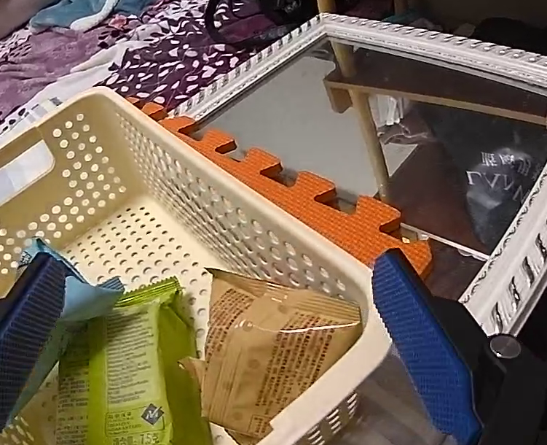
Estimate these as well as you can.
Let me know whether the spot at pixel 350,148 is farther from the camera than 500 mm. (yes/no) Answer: no
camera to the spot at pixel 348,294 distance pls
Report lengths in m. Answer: 0.171 m
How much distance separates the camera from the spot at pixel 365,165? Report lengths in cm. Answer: 37.0 cm
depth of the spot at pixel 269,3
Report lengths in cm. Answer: 75.2 cm
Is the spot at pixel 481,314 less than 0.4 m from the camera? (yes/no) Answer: yes
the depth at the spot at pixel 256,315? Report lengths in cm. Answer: 19.2 cm
